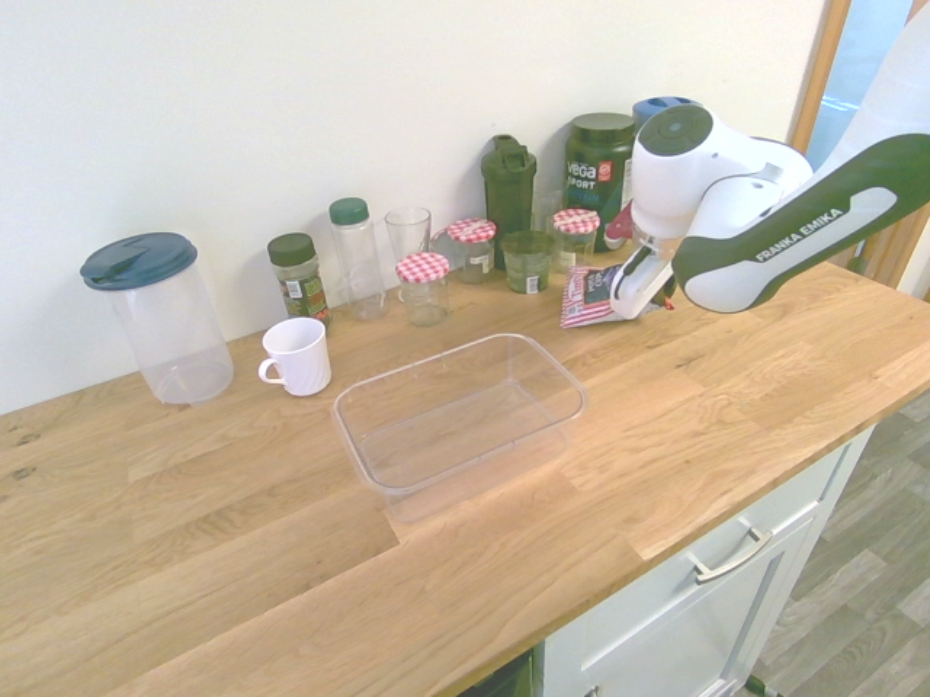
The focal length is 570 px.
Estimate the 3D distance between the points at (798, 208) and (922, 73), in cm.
10.7
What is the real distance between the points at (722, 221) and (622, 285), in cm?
17.4
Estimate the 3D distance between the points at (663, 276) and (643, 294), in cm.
4.4
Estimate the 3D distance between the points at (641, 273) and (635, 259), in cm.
2.1
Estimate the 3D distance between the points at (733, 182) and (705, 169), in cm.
2.9
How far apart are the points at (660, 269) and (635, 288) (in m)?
0.06
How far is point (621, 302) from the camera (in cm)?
71.9
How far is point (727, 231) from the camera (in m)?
0.52
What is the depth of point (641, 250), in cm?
68.7
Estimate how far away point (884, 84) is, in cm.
38.5
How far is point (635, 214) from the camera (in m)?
0.66
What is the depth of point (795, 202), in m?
0.44
